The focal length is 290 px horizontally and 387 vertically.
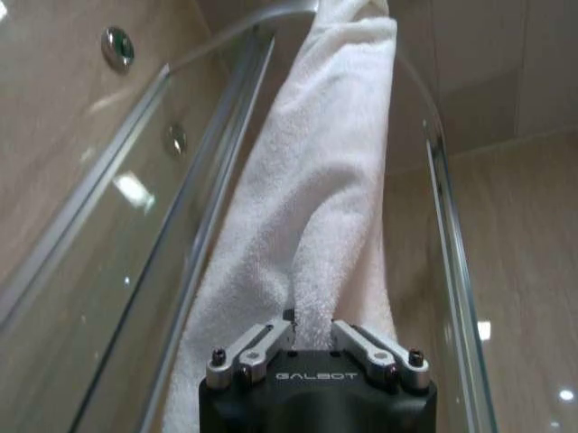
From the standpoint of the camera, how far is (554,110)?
49.46 inches

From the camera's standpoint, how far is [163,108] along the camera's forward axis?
982 mm

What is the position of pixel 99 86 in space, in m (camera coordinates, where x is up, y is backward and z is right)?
(0.285, -0.818, -0.540)

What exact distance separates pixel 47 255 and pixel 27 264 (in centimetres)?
3.3

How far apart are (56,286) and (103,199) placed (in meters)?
0.20

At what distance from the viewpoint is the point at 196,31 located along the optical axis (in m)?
1.23

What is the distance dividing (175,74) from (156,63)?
7.4 cm

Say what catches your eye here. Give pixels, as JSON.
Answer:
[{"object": "white towel", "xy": [316, 207]}]

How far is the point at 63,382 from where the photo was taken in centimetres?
62.6

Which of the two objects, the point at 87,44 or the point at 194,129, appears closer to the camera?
the point at 87,44

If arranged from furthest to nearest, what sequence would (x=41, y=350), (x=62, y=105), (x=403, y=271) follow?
(x=403, y=271)
(x=62, y=105)
(x=41, y=350)

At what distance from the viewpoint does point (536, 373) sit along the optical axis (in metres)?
0.88

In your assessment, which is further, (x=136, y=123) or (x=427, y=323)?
(x=427, y=323)

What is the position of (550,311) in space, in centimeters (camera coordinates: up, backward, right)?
(-22.1, -95.5, 84.4)

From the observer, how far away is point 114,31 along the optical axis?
0.86m

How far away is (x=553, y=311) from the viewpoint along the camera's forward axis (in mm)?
955

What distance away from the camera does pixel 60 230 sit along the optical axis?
65.1 cm

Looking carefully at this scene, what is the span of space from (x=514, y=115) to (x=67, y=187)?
1.66 metres
